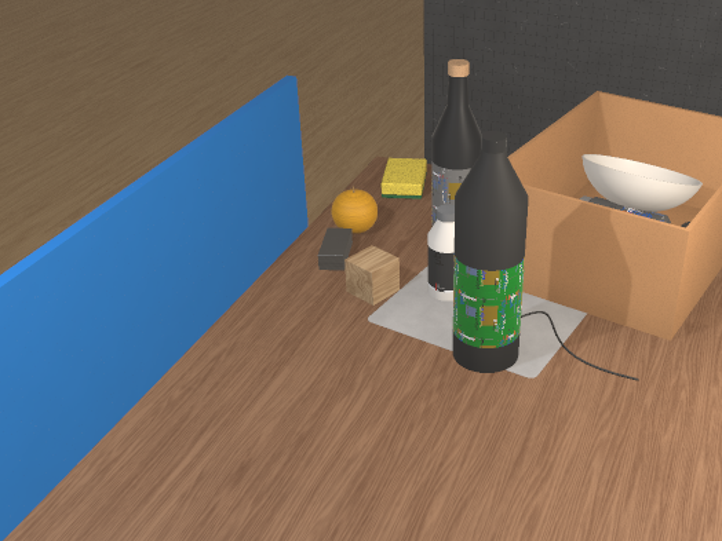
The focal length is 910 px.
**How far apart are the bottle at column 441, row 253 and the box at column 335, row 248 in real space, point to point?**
20 centimeters

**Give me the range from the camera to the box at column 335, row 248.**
140 centimeters

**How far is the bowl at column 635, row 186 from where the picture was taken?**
129 centimeters

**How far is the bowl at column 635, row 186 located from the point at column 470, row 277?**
35 centimeters

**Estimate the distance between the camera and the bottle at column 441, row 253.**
127 centimeters

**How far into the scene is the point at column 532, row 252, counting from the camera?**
128 centimeters

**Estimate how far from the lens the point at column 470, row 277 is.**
110 centimeters

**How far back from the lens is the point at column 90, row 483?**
103 centimeters

